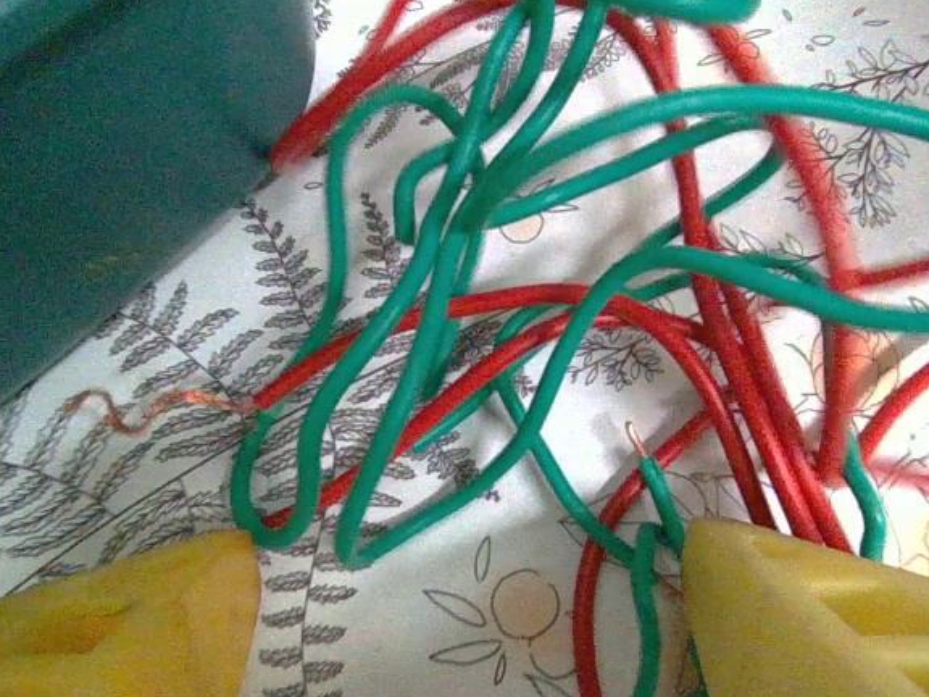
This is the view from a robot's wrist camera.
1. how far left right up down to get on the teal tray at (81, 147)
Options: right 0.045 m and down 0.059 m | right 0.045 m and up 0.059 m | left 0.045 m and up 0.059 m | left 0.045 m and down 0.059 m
left 0.045 m and up 0.059 m
